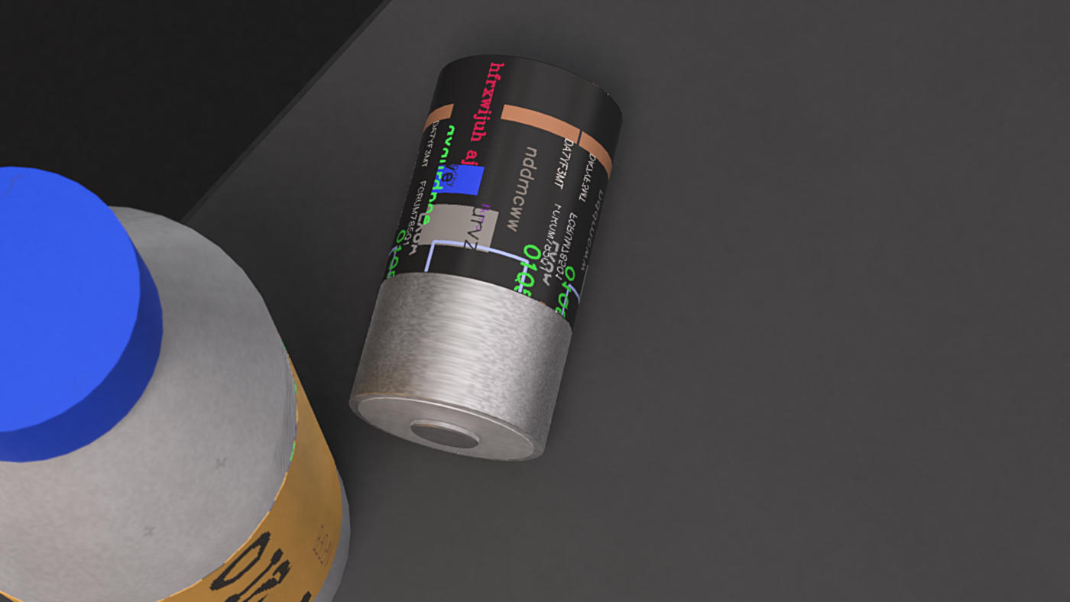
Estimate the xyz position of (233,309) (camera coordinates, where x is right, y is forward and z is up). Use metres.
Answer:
(-0.037, 0.232, -0.001)

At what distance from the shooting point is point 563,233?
306mm

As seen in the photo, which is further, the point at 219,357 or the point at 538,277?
the point at 538,277

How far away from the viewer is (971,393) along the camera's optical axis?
0.326 meters

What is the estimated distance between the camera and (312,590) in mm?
295

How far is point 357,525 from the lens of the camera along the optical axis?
1.047 feet

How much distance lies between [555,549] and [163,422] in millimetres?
115

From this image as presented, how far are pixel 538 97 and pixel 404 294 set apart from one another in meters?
0.040

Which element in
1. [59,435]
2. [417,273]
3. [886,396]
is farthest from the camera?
[886,396]

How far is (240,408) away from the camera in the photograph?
22.8 centimetres

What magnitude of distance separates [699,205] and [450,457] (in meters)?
0.064

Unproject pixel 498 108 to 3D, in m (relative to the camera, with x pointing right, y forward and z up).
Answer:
(-0.006, 0.308, 0.032)

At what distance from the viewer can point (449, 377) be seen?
29.3 centimetres

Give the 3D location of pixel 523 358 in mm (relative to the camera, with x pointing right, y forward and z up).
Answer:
(-2, 298, -9)

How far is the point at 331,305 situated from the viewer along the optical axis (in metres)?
0.332

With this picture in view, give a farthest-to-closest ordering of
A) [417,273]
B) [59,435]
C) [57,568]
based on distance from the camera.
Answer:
1. [417,273]
2. [57,568]
3. [59,435]

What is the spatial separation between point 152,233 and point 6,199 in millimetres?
30

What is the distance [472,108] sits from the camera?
31.0 cm

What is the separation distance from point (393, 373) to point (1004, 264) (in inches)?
4.49

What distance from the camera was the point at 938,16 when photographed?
350 mm

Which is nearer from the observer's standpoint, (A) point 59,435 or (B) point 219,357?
(A) point 59,435

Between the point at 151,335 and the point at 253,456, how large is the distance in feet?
0.096

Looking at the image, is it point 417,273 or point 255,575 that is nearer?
point 255,575
